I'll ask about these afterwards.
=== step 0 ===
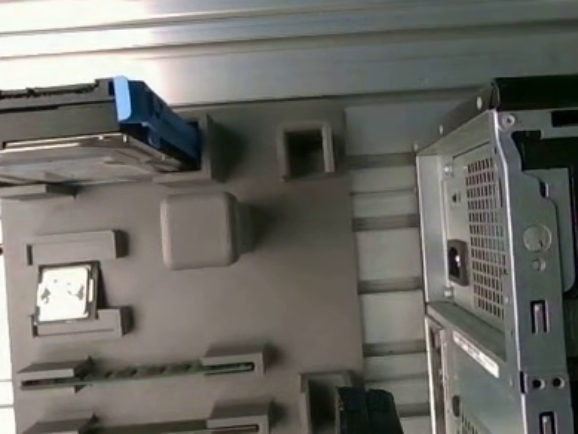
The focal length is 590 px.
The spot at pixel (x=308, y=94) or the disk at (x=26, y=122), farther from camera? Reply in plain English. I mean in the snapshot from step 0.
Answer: Measured from the camera, the farther of the spot at pixel (x=308, y=94) and the disk at (x=26, y=122) is the spot at pixel (x=308, y=94).
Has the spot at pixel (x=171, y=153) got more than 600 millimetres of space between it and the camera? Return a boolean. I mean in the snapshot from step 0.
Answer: false
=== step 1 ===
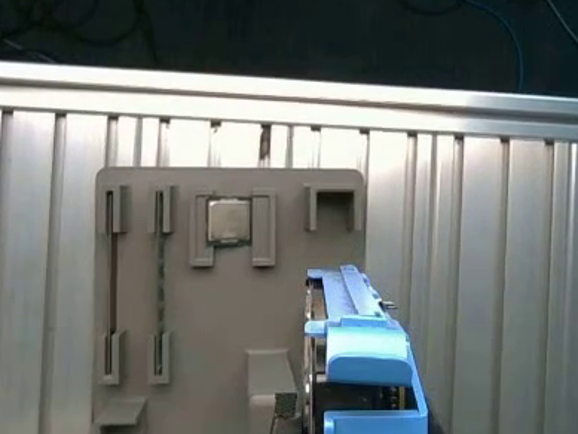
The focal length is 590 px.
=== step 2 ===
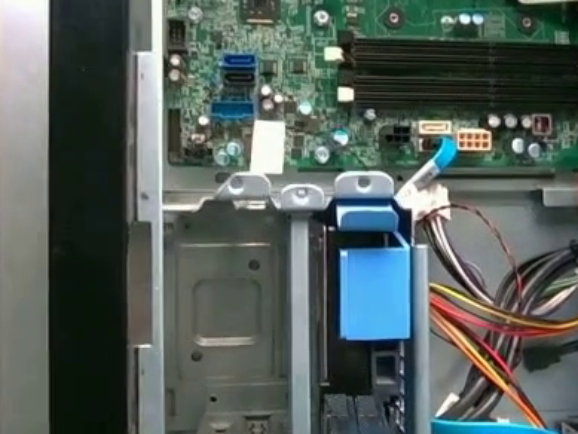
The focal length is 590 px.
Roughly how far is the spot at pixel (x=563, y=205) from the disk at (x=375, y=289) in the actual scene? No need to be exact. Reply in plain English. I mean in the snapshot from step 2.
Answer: Between the spot at pixel (x=563, y=205) and the disk at (x=375, y=289), the distance is 207 millimetres.
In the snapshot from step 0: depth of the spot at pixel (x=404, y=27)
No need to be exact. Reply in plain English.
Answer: From the lens, the spot at pixel (x=404, y=27) is about 372 millimetres away.
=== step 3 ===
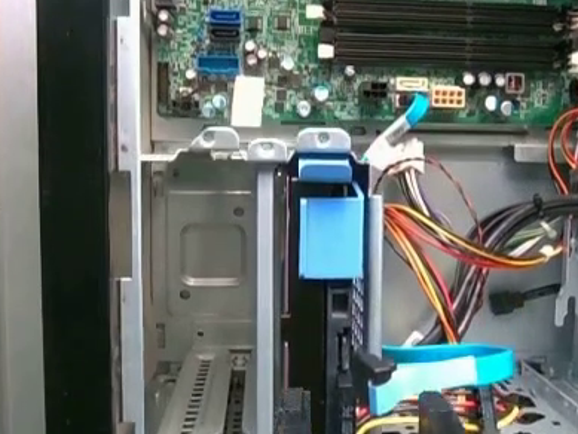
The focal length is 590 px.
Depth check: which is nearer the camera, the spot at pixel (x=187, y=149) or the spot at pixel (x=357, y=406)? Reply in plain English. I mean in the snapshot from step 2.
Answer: Of the spot at pixel (x=187, y=149) and the spot at pixel (x=357, y=406), the lower depth value goes to the spot at pixel (x=357, y=406).
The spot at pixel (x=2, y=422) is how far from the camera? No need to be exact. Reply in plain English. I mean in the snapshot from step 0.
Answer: The range from the camera to the spot at pixel (x=2, y=422) is 384 millimetres.
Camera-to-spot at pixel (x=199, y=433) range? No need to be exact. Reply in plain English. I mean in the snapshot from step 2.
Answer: The spot at pixel (x=199, y=433) lies at roughly 297 millimetres from the camera.
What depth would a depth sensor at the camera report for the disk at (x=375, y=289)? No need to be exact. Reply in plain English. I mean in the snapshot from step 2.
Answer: The distance from the camera to the disk at (x=375, y=289) is 169 millimetres.
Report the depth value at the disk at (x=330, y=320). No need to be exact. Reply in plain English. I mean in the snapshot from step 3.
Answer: Relative to the camera, the disk at (x=330, y=320) sits at a depth of 198 millimetres.
